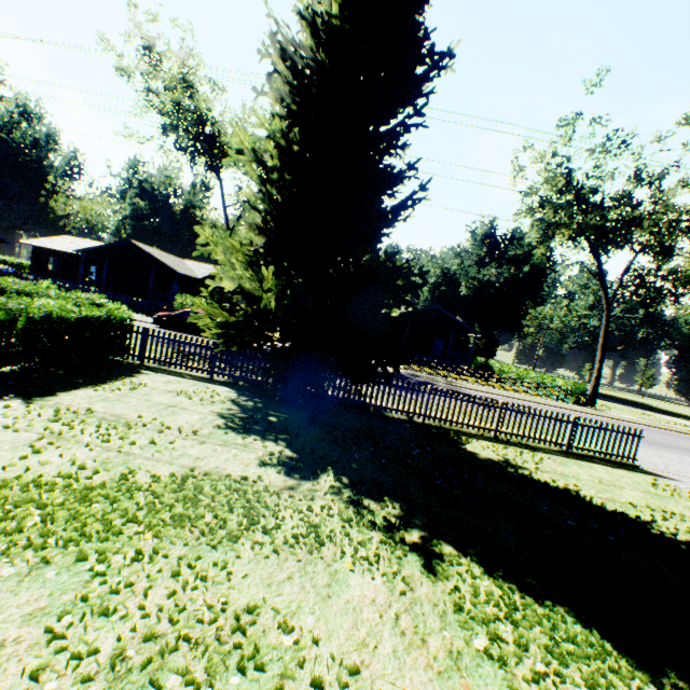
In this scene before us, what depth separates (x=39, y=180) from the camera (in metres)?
79.1

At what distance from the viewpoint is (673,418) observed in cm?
3453

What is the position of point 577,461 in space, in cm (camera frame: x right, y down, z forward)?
(735, 370, 1091)

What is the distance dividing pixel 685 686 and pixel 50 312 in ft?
41.2

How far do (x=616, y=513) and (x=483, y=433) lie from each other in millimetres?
4758

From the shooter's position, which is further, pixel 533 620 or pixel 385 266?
pixel 385 266

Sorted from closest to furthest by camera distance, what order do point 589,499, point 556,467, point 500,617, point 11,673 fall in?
point 11,673
point 500,617
point 589,499
point 556,467

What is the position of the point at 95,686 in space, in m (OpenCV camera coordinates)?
(-1.75, 2.39, 2.41)

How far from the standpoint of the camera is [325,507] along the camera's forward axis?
17.2 feet

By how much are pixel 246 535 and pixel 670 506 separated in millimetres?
10356

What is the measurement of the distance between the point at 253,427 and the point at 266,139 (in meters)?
7.27

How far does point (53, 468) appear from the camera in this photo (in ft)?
16.0

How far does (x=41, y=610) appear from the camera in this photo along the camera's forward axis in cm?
286

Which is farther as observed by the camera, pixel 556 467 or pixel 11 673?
pixel 556 467

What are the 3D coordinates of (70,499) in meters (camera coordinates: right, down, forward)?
(-3.37, 1.90, 4.24)

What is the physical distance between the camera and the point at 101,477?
4.90 metres

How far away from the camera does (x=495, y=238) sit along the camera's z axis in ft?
168

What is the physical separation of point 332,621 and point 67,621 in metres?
2.22

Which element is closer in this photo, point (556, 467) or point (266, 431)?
point (266, 431)

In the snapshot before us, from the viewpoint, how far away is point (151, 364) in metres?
12.2

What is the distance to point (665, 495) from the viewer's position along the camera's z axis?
30.7 feet

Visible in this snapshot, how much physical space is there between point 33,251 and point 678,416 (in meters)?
77.0

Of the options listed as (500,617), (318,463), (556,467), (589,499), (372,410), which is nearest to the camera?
(500,617)
